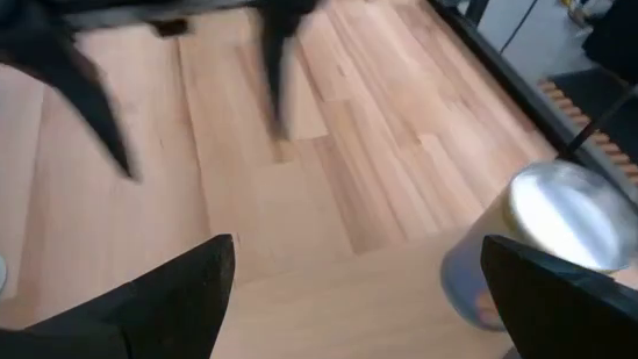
What is the distance between the spot at (486, 184) and the spot at (456, 114), measured point to point? Use cm. Answer in JSON.
Answer:
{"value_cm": 10.3}
Is the camera closer to the spot at (306, 182) than to the spot at (478, 95)? Answer in JSON.
Answer:
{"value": true}
Find the distance between the spot at (456, 114) and the camera. Use cm. Answer in JSON.
Answer:
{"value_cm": 44.5}
Which one is more in the foreground, the spot at (236, 238) or the spot at (486, 184)? Answer in JSON.
Answer:
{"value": "spot at (236, 238)"}
Guess how far the spot at (191, 135) is from the lens. Use cm. Answer in JSON.
Answer:
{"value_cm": 38.0}
